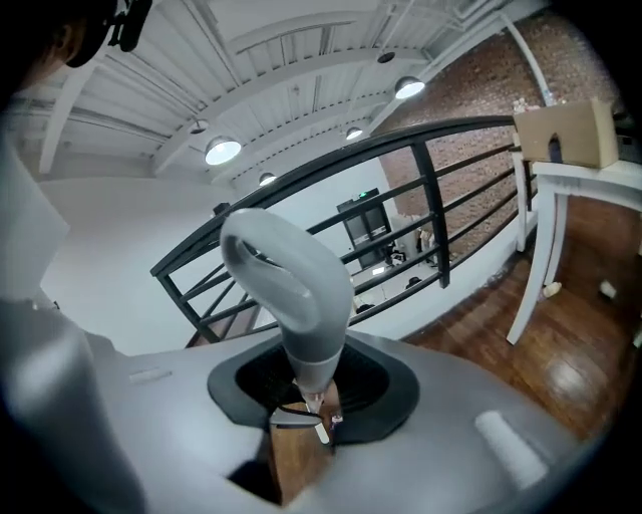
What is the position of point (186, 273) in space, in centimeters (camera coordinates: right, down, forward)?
(-208.7, 33.1, 197.1)

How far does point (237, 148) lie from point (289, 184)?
76.62 inches

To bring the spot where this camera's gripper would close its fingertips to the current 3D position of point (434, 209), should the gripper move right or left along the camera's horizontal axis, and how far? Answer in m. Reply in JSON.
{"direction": "right", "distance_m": 0.568}

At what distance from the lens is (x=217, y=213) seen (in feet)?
4.985

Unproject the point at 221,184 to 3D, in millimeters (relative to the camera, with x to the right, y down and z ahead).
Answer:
(-3072, -2211, 4164)

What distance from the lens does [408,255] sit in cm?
577.9

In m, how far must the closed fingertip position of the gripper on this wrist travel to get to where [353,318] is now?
0.766

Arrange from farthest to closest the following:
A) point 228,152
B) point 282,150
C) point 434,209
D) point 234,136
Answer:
1. point 282,150
2. point 234,136
3. point 228,152
4. point 434,209

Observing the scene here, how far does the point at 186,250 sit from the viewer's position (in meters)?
0.568

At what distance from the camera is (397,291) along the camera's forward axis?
4490 mm

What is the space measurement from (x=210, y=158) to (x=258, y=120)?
1.972 metres

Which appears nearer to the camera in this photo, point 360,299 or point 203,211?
point 203,211

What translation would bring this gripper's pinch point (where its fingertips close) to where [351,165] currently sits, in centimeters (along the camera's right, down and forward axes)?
(14.0, -38.8, 41.7)

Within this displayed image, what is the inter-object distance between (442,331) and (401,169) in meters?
5.600

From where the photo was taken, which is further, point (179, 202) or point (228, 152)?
point (179, 202)

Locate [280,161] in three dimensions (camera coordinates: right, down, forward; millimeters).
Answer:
(-1339, -3382, 5012)

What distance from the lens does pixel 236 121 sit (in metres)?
2.241

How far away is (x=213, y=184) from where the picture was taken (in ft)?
12.172

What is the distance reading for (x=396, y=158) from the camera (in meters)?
4.421

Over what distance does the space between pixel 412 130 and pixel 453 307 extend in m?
0.986

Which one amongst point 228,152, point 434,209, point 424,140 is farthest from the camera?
point 228,152

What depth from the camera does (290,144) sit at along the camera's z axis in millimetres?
4657

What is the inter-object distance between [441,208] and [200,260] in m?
3.295

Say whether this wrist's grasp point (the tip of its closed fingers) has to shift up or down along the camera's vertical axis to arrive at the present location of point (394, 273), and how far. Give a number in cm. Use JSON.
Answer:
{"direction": "down", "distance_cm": 4.8}

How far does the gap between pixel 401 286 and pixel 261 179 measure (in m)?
5.546

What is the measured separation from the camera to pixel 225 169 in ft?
11.375

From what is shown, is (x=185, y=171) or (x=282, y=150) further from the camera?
(x=282, y=150)
